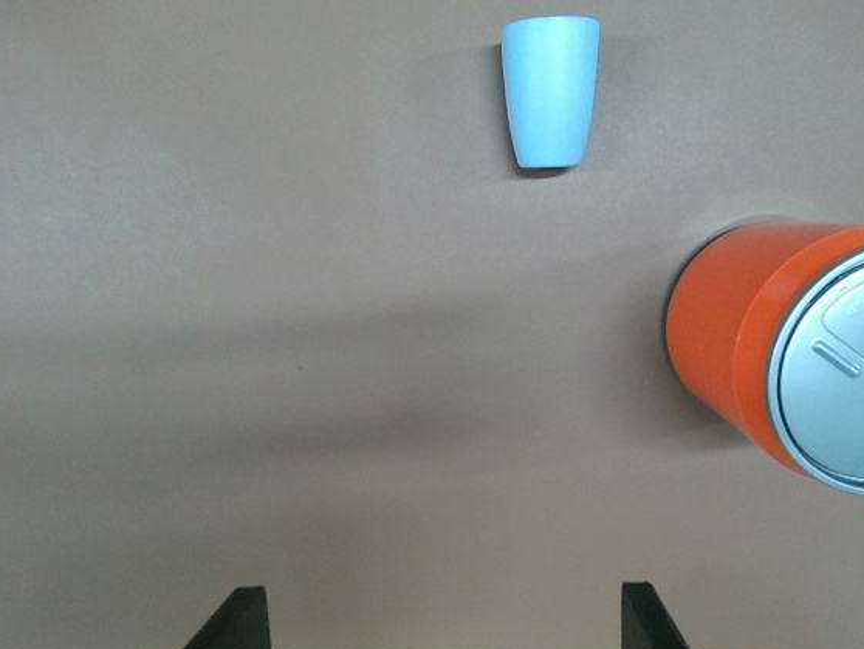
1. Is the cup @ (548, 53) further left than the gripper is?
No
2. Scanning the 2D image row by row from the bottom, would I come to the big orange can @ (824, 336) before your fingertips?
No
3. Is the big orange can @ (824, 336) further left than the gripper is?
No
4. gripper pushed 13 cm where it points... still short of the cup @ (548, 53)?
Yes
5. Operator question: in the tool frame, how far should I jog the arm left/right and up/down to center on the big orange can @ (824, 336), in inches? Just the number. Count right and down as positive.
8.6, -2.3
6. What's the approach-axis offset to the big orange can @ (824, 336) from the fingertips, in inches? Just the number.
8.1
